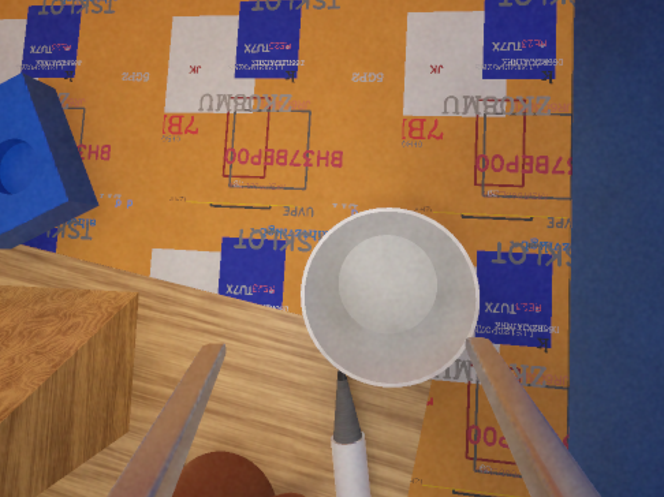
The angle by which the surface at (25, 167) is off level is 0°.
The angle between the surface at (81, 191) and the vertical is 0°.
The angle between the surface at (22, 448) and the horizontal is 90°.
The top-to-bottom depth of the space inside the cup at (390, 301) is 6 centimeters.
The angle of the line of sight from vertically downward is 8°.
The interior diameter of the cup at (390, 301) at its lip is 7 centimeters.
